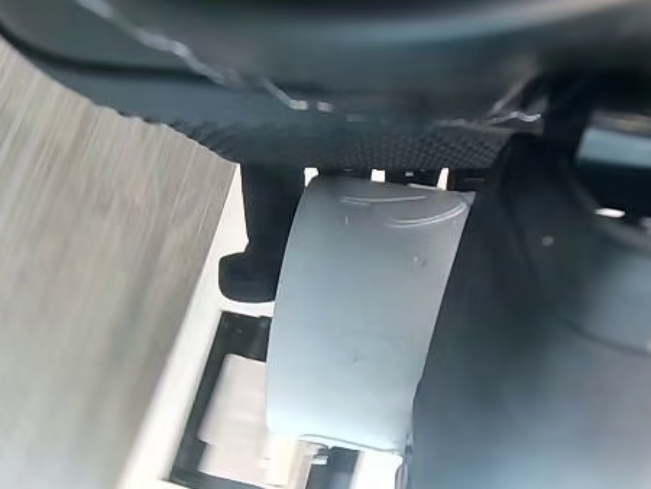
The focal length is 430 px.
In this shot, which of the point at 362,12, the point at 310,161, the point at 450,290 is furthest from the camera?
the point at 310,161

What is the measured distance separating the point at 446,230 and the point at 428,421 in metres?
0.044

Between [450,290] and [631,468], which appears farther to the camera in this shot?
[450,290]

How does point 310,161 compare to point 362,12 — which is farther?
point 310,161

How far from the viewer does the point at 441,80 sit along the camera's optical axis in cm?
4.6

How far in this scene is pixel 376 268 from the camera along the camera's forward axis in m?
0.096

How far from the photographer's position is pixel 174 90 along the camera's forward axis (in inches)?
2.29

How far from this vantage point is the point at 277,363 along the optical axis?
9.7cm

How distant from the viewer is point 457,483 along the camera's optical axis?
6.2cm

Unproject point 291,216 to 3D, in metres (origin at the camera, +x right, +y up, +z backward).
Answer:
(-0.010, 0.008, -0.130)

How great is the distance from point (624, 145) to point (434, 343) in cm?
4.1

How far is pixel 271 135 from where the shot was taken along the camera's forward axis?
77mm

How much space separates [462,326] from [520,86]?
0.107 ft

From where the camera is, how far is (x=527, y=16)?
0.040 m

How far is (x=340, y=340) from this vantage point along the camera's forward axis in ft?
0.303

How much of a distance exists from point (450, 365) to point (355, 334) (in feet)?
0.102

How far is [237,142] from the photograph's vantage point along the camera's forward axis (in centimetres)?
8.3

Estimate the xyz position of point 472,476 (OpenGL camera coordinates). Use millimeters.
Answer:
(21, -34, -59)

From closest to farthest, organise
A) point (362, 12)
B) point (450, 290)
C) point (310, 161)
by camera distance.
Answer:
point (362, 12) < point (450, 290) < point (310, 161)

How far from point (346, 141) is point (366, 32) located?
31mm

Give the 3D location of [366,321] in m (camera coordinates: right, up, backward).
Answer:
(0.009, -0.017, -0.091)

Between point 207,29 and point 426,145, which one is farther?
point 426,145
